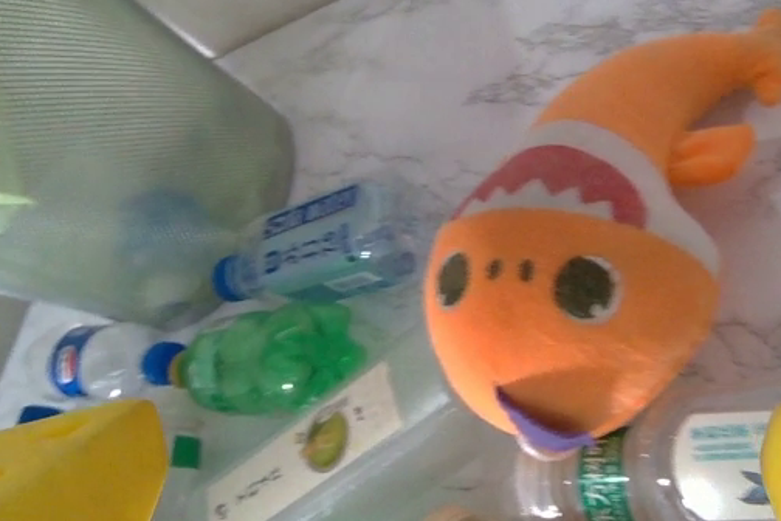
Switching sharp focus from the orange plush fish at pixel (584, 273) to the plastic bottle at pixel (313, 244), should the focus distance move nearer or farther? farther
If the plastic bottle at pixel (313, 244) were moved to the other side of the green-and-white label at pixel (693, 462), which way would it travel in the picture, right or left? right
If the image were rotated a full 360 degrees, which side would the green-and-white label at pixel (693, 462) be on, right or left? right
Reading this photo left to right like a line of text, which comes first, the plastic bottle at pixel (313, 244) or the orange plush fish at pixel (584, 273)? the plastic bottle
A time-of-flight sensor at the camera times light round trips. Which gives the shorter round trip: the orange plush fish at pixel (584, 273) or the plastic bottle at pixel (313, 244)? the orange plush fish
